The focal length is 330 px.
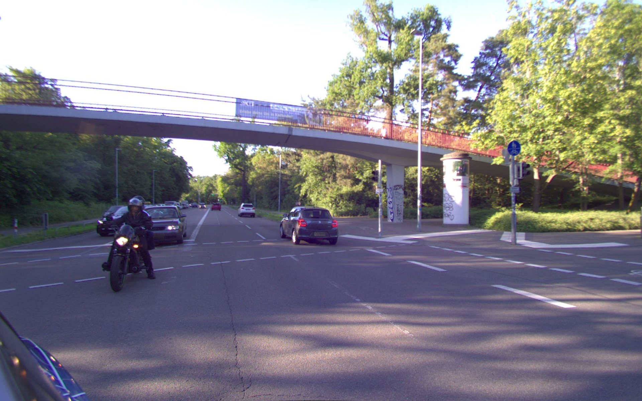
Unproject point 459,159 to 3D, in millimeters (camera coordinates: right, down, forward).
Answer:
(7914, -2161, 18411)

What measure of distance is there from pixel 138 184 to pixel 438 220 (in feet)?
174

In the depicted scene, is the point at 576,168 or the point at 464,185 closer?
the point at 464,185

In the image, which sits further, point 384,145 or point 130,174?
point 130,174

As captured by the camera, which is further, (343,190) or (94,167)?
(94,167)

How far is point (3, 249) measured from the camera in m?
11.9

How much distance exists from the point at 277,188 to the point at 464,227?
129 ft

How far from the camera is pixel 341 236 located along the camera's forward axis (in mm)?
11464

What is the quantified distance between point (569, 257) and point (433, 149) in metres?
12.8

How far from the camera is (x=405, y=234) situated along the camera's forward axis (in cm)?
1571

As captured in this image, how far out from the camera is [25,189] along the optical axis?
67.9 ft

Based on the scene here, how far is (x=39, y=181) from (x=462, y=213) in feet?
89.2

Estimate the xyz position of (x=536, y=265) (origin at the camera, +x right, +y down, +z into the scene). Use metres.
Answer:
(5.55, 1.61, 8.39)

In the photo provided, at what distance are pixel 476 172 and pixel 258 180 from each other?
136 feet

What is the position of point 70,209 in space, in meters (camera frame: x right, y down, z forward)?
(-21.73, 0.84, 29.56)

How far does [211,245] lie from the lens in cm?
1152

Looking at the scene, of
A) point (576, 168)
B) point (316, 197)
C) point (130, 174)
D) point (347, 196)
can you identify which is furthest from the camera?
point (130, 174)

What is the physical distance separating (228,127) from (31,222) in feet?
54.6

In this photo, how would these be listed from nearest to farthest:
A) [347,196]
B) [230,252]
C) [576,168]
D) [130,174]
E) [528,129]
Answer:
[230,252]
[528,129]
[576,168]
[347,196]
[130,174]

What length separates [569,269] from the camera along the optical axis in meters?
7.80

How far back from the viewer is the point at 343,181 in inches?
1334

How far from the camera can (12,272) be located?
7.27 m

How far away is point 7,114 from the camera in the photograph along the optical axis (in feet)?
49.3
